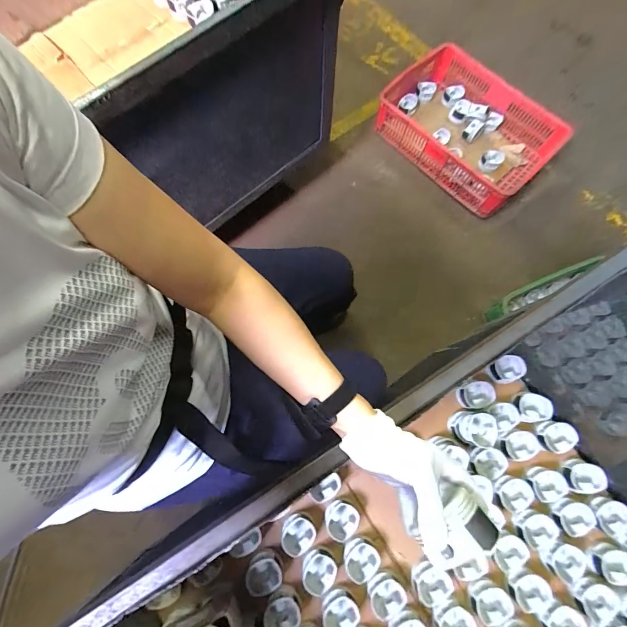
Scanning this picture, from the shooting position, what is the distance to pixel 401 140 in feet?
4.176

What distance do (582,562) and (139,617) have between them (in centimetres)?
97.5

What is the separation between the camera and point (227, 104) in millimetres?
638

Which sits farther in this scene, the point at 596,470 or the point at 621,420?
the point at 621,420

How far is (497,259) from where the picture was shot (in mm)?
1181

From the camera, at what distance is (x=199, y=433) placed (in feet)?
1.270

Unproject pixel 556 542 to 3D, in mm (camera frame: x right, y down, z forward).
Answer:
(549, 518, 727)

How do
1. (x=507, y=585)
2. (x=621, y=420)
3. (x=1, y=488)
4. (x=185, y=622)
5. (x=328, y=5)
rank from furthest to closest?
(x=621, y=420), (x=507, y=585), (x=185, y=622), (x=328, y=5), (x=1, y=488)

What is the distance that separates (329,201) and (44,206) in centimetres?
103.5

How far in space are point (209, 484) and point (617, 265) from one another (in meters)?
0.649

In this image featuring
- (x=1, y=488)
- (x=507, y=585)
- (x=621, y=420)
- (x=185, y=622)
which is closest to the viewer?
(x=1, y=488)

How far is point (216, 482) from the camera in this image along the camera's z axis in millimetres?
438

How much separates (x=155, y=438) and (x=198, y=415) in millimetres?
50

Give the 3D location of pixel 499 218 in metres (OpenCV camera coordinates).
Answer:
(0.726, -0.371, 1.254)

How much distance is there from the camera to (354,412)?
34.8cm

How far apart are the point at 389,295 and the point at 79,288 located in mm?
1151

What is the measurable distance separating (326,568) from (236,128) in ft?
3.218

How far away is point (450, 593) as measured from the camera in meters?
0.699

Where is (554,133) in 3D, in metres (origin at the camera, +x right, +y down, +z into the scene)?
(0.887, -0.662, 1.182)

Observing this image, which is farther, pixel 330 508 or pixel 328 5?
pixel 330 508

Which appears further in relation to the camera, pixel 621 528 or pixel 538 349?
pixel 538 349

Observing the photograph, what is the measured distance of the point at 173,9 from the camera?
2.840 feet

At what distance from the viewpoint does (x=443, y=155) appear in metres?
1.172
